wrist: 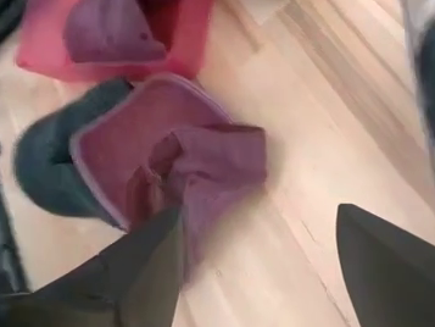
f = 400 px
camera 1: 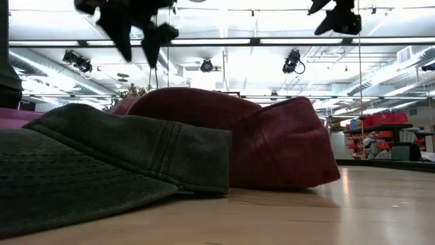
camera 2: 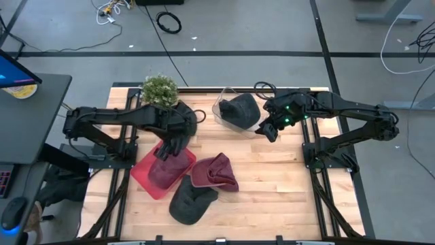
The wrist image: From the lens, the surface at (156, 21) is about 45.4 cm away.
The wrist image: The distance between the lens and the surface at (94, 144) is 42.7 cm.
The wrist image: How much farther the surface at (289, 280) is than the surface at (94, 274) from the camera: 30.6 cm.
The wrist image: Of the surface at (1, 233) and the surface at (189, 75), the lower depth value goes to the surface at (189, 75).
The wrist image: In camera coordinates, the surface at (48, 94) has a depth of 57.6 cm.
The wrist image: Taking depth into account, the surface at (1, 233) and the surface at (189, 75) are 35.2 cm apart.
